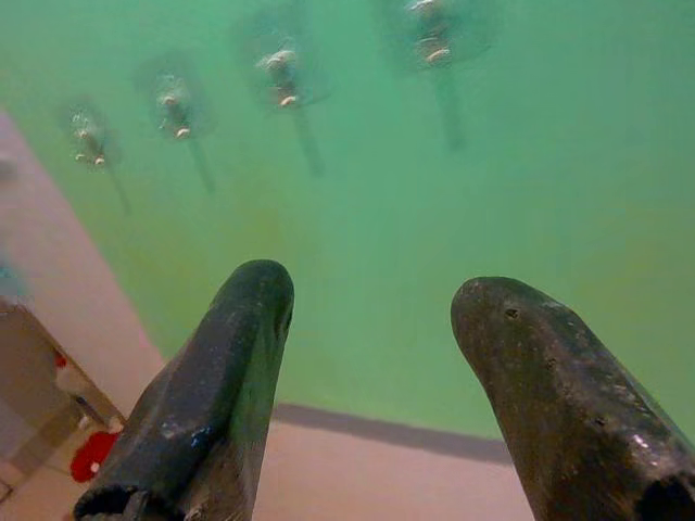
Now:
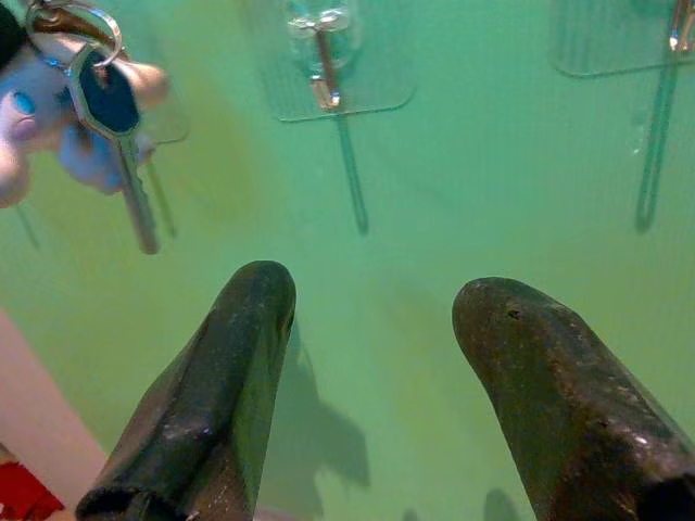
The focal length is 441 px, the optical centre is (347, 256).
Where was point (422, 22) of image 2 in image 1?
[327, 53]
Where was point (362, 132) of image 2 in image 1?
[308, 114]
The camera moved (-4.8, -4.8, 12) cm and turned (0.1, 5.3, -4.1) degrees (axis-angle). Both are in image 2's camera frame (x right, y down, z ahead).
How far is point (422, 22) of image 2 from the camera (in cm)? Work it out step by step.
In image 1: (327, 53)
Lens distortion: small
Without the rotation = (327, 53) rotated by (-0.1, -5.3, 4.1) degrees = (301, 50)
Disparity in x = 301 − 422 = -121 px
Pixels from centre = 301 − 347 = -46 px
Depth = (focal length × move right − pixels from centre × move ahead) ÷ disparity = (441 × (-4.8) − (-46) × 12) ÷ (-121) = (-2116.8 − (-552)) ÷ (-121) = -1564.8 ÷ (-121) = 12.9 cm
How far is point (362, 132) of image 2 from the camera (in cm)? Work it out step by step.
In image 1: (308, 114)
Lens distortion: small
Without the rotation = (308, 114) rotated by (-0.1, -5.3, 4.1) degrees = (277, 109)
Disparity in x = 277 − 362 = -85 px
Pixels from centre = 277 − 347 = -70 px
Depth = (focal length × move right − pixels from centre × move ahead) ÷ disparity = (441 × (-4.8) − (-70) × 12) ÷ (-85) = (-2116.8 − (-840)) ÷ (-85) = -1276.8 ÷ (-85) = 15.0 cm
